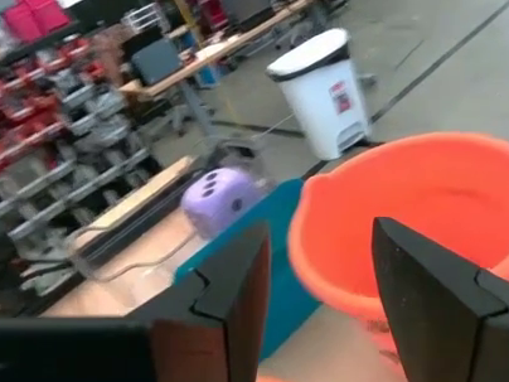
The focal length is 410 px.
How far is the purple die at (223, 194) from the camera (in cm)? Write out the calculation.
True size ≈ 9.5 cm
Edges: (192, 221), (248, 174)
Apparent size = √((248 − 192)² + (221 − 174)²) = 73 px
Depth = focal length × true size / apparent size = 410 × 9.5 / 73 = 53.4 cm
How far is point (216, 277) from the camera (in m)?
0.069
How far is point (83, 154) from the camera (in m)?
2.161
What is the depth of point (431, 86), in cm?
257.5
